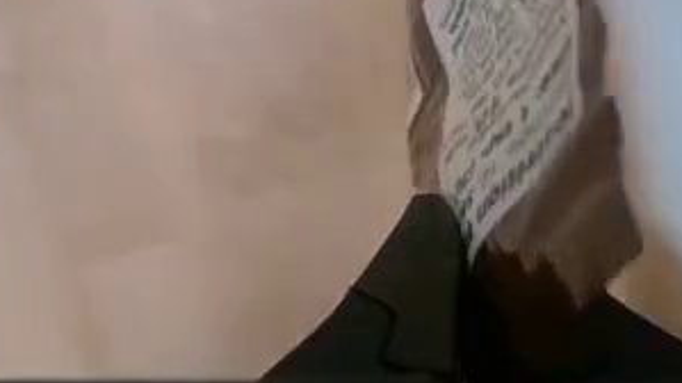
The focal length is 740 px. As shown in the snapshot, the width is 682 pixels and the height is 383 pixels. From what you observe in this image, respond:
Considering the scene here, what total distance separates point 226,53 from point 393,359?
0.262 m

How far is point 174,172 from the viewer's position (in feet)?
1.054

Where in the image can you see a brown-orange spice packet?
(507,85)

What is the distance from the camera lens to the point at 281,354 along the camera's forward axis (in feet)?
1.120

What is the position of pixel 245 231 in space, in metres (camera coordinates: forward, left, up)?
(0.327, 0.041, -0.017)

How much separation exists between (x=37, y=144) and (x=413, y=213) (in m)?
0.259

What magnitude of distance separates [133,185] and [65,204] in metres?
0.031

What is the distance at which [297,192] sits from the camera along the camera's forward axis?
1.060 ft

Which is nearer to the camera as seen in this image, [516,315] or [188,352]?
[516,315]

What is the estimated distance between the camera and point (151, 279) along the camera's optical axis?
1.092ft

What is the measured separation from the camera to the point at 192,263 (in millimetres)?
331

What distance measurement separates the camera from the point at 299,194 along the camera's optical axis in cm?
32.3

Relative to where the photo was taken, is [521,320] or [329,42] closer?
[521,320]

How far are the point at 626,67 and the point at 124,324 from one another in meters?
0.246

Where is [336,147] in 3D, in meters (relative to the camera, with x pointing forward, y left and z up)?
(0.318, 0.002, 0.020)

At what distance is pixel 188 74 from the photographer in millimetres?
311

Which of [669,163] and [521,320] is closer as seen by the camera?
[521,320]

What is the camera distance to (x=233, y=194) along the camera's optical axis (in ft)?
1.062
